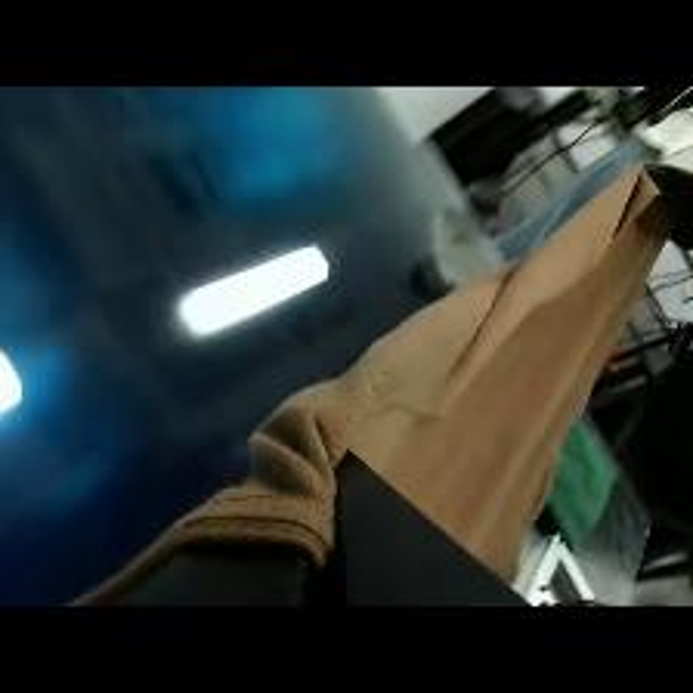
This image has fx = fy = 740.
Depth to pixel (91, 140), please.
62.8 cm
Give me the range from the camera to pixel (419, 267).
96.3 cm
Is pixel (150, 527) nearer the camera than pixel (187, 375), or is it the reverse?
pixel (150, 527)
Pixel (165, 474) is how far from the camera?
55.3 cm
